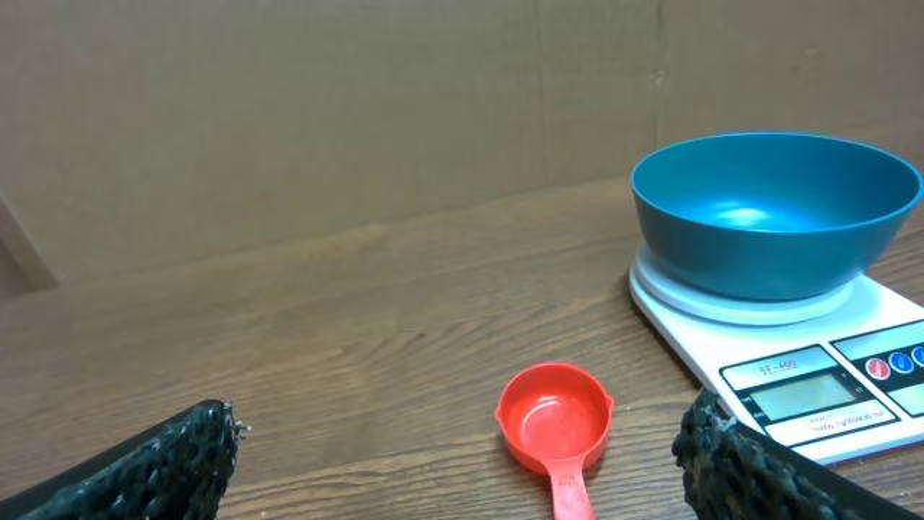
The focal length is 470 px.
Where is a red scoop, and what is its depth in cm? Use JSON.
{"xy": [553, 413], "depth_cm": 28.8}
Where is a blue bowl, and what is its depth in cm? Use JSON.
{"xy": [774, 210], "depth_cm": 38.0}
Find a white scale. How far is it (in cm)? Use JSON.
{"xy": [810, 363], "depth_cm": 27.6}
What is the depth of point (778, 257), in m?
0.268
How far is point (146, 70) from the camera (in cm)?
50.1
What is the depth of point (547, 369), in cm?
29.1
